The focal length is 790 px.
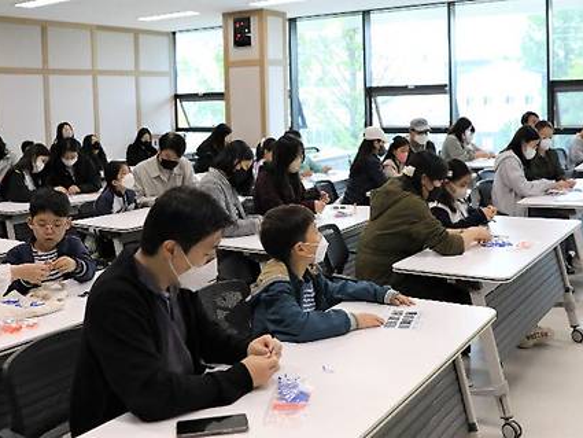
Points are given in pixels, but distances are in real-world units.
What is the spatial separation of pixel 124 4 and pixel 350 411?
928cm

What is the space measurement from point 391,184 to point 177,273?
2.32 metres

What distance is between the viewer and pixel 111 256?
5.68 m

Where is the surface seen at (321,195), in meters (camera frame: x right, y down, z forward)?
(0.23, -0.18, 5.93)

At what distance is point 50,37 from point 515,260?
392 inches

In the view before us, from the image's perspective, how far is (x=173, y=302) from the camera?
6.99 ft

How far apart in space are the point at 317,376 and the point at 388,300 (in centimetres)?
84

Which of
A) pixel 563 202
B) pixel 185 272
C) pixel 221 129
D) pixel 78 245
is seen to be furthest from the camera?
pixel 221 129

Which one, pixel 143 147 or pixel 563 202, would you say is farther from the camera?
pixel 143 147

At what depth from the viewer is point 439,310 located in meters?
2.95

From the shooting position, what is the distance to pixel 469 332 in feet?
8.80

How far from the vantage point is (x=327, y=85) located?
1263 centimetres

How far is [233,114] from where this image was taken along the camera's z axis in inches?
474

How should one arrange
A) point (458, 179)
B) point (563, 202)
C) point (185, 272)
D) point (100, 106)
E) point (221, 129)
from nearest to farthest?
1. point (185, 272)
2. point (458, 179)
3. point (563, 202)
4. point (221, 129)
5. point (100, 106)

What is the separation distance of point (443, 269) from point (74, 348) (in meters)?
1.86

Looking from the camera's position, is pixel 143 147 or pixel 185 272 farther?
pixel 143 147

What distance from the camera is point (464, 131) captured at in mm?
9291

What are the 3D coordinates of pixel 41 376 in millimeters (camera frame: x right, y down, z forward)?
(-756, 478, 2386)

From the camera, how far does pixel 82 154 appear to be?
26.0ft

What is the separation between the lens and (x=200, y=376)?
2.04m

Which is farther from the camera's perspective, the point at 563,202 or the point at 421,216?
the point at 563,202

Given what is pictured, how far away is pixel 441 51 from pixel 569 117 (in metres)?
2.07

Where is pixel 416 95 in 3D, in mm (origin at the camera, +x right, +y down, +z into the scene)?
(1863, -1843, 11767)
